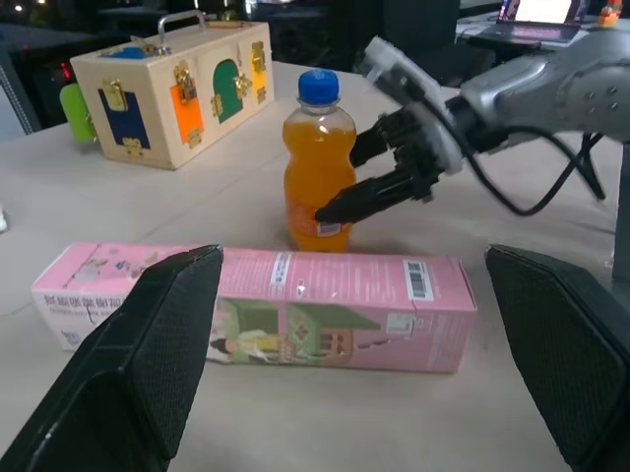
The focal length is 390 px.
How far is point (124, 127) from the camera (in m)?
0.47
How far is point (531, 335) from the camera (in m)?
0.08
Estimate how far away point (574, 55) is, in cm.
24.3
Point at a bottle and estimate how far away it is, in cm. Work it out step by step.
Location: (320, 132)
Edge pixels: (289, 160), (348, 160)
Size in pixels = 348 - 289 = 59 px
Physical size ~ 4.3 cm
Distance = focal length * physical size / size in pixels = 390 * 4.3 / 59 = 28.4 cm
